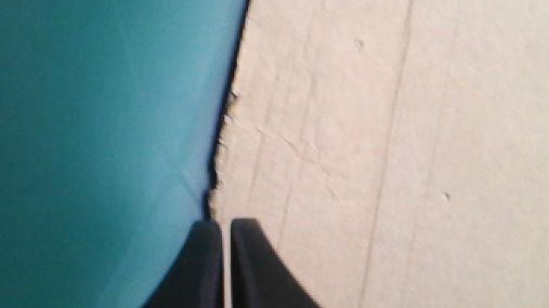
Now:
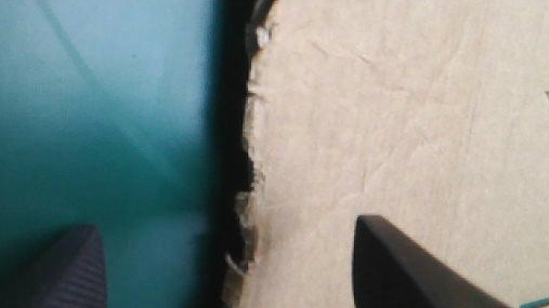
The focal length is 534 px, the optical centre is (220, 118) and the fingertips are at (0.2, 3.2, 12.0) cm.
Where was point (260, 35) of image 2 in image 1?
[226, 118]
